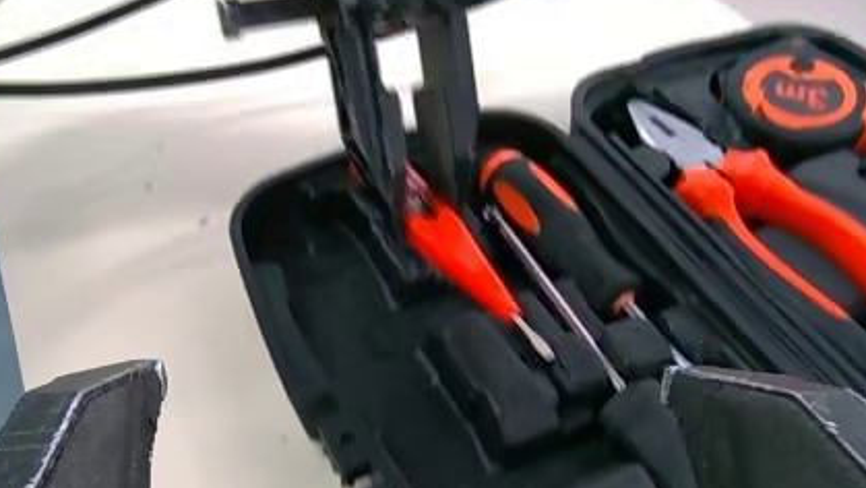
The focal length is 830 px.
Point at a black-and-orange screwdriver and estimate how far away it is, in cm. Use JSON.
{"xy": [530, 197], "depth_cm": 30.8}
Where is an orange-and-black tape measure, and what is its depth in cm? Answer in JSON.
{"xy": [796, 100], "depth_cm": 33.3}
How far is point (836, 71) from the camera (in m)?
0.341
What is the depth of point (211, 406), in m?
0.283
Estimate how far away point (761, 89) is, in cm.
33.9
